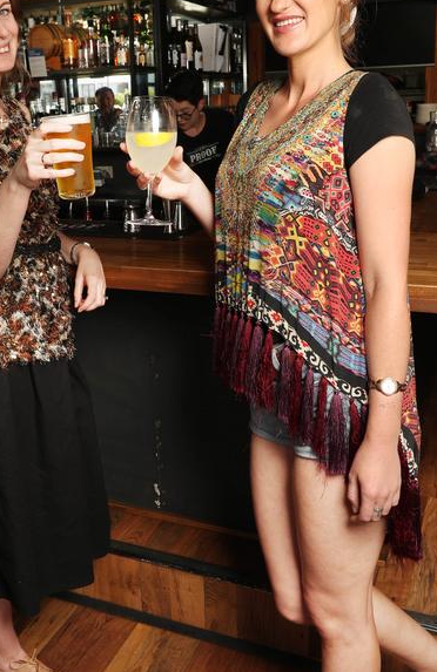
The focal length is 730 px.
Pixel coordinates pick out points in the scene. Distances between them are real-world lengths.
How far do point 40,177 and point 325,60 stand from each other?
1.70 ft

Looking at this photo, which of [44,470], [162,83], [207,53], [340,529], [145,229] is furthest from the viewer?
[207,53]

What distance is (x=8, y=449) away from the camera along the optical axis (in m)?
1.61

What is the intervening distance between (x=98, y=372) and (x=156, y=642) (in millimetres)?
755

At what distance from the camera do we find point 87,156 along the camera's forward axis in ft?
4.51

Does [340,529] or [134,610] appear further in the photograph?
[134,610]

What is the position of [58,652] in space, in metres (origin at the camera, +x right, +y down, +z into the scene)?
(-0.44, 0.85, 2.02)

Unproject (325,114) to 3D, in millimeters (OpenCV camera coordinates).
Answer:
(167, -347, 1131)

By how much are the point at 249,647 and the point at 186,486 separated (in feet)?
1.47

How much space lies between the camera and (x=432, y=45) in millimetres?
6120

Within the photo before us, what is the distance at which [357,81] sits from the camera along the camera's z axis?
3.74ft

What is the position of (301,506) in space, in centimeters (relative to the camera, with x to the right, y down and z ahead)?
(14, 30, 132)

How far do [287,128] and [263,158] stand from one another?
0.21ft

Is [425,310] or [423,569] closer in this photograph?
[425,310]

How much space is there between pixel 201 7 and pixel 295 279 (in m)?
5.43

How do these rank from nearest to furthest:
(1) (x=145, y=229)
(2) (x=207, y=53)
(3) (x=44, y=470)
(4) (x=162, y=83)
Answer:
1. (3) (x=44, y=470)
2. (1) (x=145, y=229)
3. (4) (x=162, y=83)
4. (2) (x=207, y=53)

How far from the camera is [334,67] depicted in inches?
48.2

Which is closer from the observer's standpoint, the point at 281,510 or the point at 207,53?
the point at 281,510

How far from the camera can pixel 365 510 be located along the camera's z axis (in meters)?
1.24

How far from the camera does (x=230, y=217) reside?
1.31 metres

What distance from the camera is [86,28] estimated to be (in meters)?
5.13

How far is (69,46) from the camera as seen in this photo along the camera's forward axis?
199 inches

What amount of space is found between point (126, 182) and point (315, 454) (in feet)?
11.7
